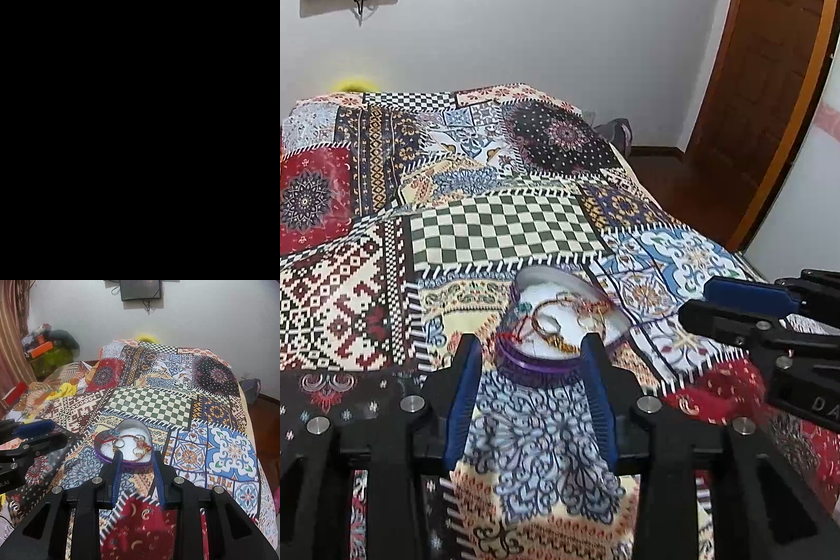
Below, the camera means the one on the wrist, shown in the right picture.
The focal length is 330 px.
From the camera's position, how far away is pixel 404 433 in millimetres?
65

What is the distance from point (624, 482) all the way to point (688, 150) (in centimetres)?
230.8

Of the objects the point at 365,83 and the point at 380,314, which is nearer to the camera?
the point at 380,314

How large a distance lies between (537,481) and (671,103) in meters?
2.23

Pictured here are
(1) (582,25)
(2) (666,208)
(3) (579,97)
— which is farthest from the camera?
(2) (666,208)

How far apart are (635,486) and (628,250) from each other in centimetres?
25.6

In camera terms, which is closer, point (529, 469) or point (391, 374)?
point (529, 469)

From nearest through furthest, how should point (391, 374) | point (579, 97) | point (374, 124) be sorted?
point (391, 374) → point (374, 124) → point (579, 97)

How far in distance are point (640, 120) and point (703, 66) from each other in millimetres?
646

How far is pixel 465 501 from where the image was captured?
0.15 metres

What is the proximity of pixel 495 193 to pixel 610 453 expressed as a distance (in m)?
0.34

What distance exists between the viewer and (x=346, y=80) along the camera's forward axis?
36.75 inches

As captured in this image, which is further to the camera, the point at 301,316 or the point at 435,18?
the point at 435,18

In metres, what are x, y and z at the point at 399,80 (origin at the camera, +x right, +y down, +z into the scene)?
(-0.671, -0.851, 1.064)

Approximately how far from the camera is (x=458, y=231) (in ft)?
1.01

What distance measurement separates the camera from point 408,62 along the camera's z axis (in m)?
1.02

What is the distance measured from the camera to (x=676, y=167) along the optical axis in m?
2.07

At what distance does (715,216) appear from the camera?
1767 millimetres

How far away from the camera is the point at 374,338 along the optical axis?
231 millimetres

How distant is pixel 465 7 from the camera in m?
0.95

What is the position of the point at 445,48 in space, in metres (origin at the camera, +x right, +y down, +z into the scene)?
(-0.469, -0.986, 1.055)

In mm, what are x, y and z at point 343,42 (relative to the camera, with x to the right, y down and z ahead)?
(-840, -942, 801)

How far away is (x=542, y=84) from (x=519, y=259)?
144.7 centimetres
